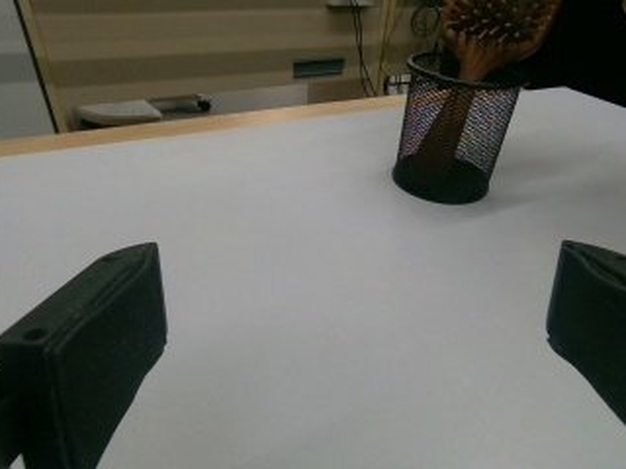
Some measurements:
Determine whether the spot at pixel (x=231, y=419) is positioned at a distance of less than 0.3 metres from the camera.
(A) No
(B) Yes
B
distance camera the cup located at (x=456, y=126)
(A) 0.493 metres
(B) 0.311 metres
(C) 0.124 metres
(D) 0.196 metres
B
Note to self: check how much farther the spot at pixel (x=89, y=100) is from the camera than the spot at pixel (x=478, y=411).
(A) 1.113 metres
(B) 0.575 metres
A
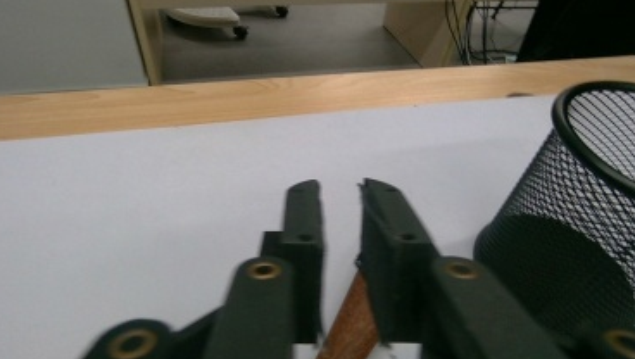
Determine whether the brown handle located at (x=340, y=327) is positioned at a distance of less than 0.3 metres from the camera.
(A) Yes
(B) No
A
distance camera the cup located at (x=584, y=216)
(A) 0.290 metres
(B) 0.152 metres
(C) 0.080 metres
B
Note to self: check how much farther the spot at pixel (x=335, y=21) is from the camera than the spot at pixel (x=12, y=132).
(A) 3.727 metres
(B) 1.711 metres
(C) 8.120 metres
B
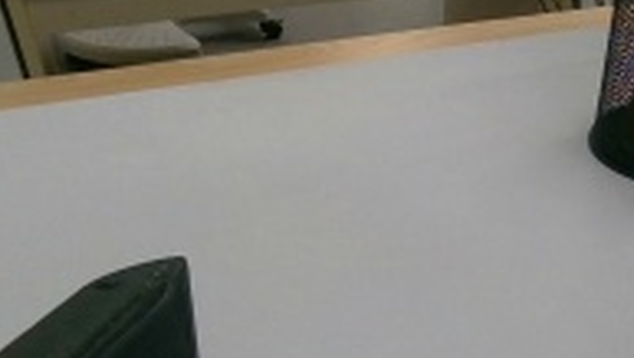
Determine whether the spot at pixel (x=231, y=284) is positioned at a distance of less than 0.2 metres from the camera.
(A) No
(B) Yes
A
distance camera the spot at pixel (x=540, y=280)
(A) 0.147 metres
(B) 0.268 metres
B
